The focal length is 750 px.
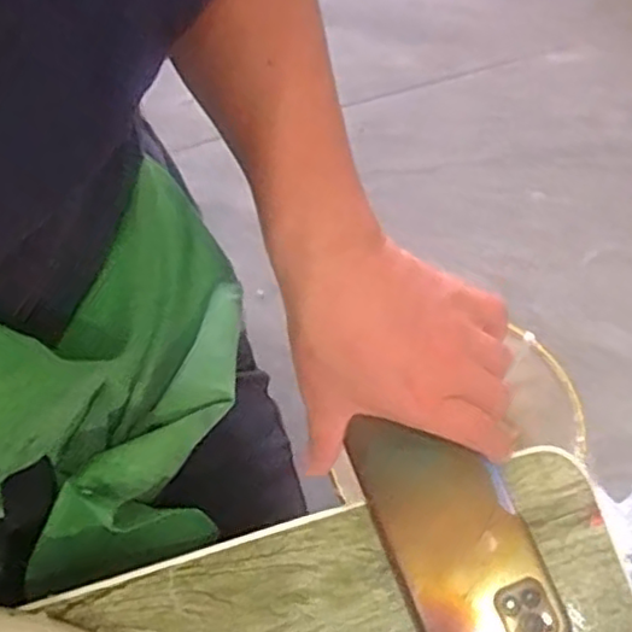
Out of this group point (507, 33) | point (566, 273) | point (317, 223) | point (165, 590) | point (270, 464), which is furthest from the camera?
point (507, 33)

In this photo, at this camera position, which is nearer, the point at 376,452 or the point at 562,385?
the point at 376,452

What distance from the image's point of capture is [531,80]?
1092mm

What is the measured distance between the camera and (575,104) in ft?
3.55

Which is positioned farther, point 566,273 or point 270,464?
point 566,273

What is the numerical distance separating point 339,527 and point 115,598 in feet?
0.42

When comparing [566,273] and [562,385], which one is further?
[566,273]

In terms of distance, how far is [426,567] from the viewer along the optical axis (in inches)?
15.91

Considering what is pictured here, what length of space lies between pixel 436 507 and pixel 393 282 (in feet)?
0.44

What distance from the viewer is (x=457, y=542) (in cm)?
40.7

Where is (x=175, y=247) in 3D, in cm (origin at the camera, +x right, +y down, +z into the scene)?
(-9.2, -4.4, 49.6)

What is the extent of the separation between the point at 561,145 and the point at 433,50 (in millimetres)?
237

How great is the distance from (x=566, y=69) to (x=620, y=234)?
0.879 feet

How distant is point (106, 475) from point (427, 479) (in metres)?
0.18

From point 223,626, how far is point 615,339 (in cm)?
74.9

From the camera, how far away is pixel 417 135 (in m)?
1.07

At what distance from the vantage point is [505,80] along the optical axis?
1092mm

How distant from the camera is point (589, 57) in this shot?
1.10 m

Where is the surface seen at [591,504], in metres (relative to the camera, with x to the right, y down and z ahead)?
(0.159, 0.109, 0.421)

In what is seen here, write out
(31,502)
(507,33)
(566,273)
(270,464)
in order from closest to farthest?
1. (31,502)
2. (270,464)
3. (566,273)
4. (507,33)

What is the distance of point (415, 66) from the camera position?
1106 mm

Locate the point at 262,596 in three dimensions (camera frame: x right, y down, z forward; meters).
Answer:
(-0.030, 0.155, 0.408)

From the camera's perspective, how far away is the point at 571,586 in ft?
1.34
